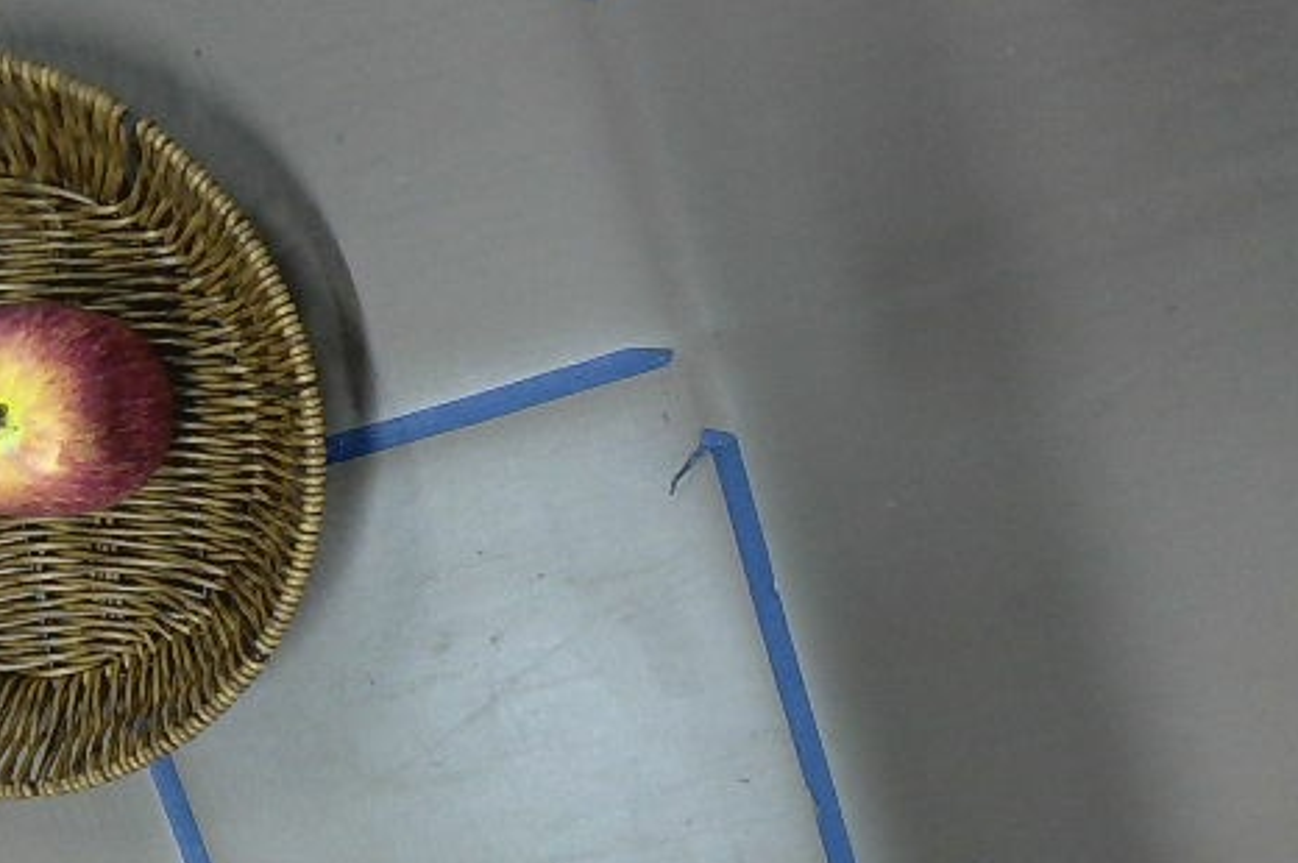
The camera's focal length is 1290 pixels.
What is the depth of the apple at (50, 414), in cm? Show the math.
Physical size ≈ 6.6 cm
Edges: (50, 302), (50, 516)
Size in pixels = 516 − 302 = 214 px
Depth = focal length × physical size ÷ size in pixels = 1290 × 6.6 ÷ 214 = 39.8 cm
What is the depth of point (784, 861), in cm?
47.4
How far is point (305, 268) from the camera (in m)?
0.444
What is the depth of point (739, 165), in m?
0.433
